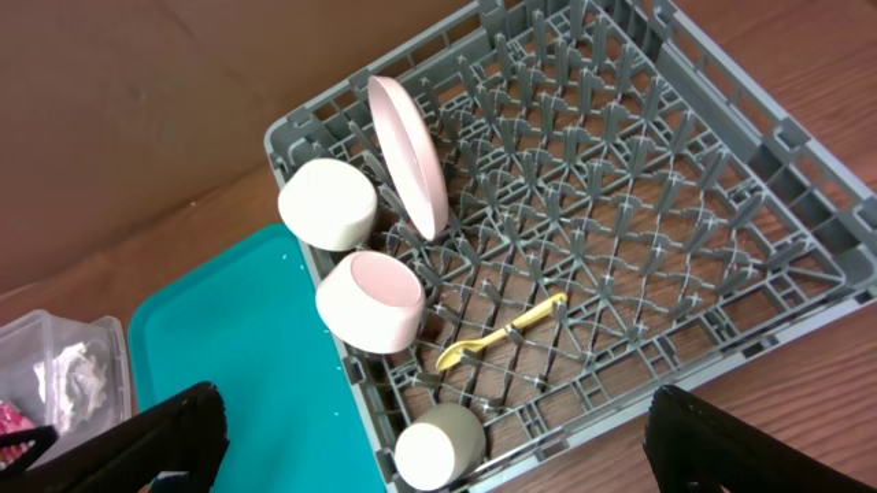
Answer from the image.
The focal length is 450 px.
The gap from the gripper tips to the spoon is around 39.3 cm.
